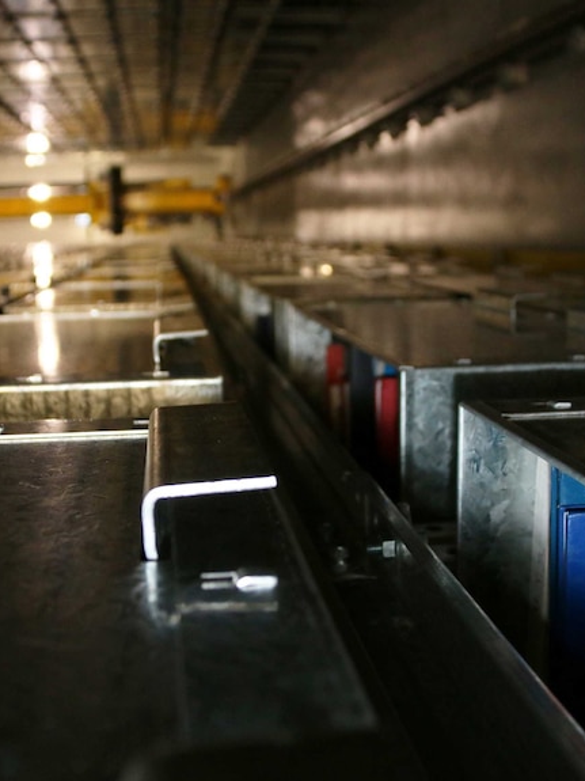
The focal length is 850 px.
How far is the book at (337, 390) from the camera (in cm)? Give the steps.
Opposite edges: (336, 341), (338, 433)
True span: about 27.9 cm
Apparent span = sqrt((338 - 336)^2 + (433 - 341)^2) = 92 px
Depth = focal length * true span / apparent span = 850 * 27.9 / 92 = 257.8 cm
